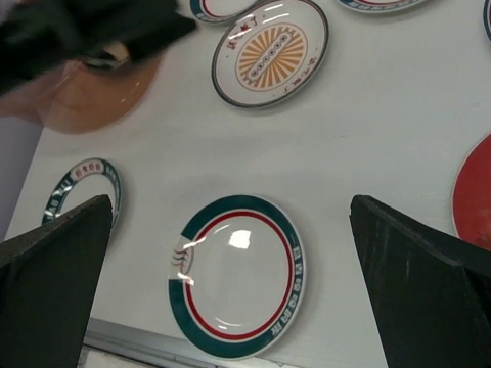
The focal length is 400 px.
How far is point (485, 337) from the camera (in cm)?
7.1
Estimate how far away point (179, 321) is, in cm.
50.5
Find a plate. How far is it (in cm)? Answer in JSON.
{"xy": [236, 279], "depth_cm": 50.6}
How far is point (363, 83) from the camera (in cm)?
52.1
